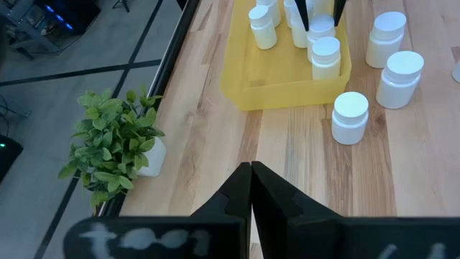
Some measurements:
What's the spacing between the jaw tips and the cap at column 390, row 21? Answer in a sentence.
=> The gap between the jaw tips and the cap at column 390, row 21 is about 31.8cm.
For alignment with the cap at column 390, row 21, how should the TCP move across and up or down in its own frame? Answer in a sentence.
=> The in-plane displacement from the gripper axis to the cap at column 390, row 21 amounts to 19.6cm to the right and 8.8cm up.
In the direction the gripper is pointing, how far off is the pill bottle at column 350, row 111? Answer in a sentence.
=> To be level with the pill bottle at column 350, row 111, the gripper must still advance 15.7cm.
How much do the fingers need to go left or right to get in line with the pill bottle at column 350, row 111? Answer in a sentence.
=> The horizontal offset in the image from the tool tip to the pill bottle at column 350, row 111 is 12.3cm to the right.
